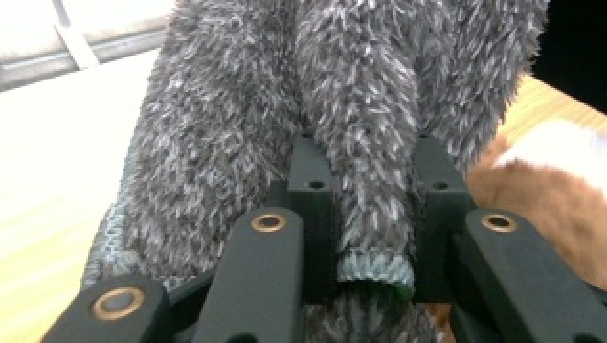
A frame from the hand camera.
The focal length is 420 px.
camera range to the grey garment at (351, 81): 9.2 cm
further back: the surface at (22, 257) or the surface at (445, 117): the surface at (22, 257)
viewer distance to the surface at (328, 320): 8.5 cm
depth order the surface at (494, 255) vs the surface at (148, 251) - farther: the surface at (148, 251)
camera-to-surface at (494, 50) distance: 10.6 cm
